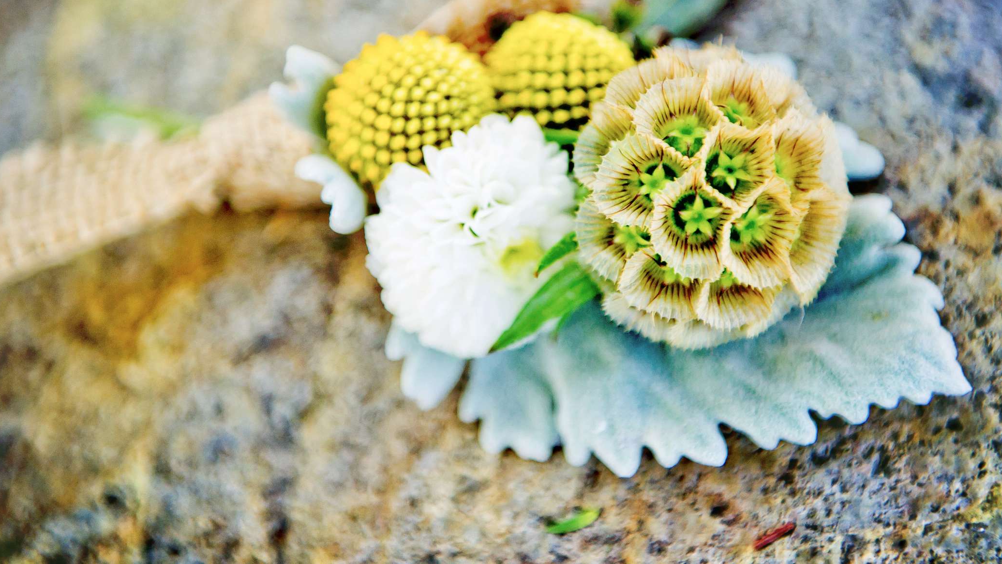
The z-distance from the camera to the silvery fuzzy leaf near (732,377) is 0.12 m.
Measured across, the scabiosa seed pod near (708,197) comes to 0.04 m.
